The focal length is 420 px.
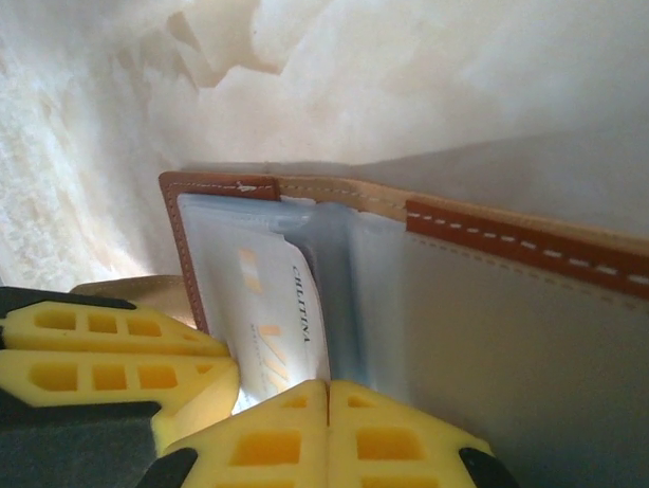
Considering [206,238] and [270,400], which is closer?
[270,400]

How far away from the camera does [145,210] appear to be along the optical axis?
168mm

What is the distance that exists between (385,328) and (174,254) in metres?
0.105

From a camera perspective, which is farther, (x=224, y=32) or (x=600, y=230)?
(x=224, y=32)

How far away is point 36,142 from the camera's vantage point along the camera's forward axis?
23.4cm

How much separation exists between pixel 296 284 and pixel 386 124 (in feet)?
0.127

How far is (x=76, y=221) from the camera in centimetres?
23.3

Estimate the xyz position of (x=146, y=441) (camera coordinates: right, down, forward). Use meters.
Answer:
(-0.041, 0.046, 0.096)

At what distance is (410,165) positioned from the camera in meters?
0.080

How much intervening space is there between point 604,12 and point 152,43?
0.117 meters

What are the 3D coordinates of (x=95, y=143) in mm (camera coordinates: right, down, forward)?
(-98, -43, 178)

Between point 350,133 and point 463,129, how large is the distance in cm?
2.5

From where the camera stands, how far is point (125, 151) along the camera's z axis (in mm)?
162

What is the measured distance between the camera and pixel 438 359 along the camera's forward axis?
0.265 feet

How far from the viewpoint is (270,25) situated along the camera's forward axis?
9.2 centimetres

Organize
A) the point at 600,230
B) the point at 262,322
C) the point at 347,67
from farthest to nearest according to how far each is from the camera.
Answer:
the point at 262,322
the point at 347,67
the point at 600,230

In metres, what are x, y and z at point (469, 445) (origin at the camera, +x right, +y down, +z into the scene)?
(0.022, 0.031, 0.063)

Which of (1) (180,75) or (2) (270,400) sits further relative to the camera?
(1) (180,75)

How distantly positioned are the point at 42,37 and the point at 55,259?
0.170 m

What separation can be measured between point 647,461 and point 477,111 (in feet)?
0.197

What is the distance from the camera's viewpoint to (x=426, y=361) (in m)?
0.083

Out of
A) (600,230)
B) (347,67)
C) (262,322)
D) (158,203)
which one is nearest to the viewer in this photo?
(600,230)

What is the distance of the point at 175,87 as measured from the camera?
124 millimetres
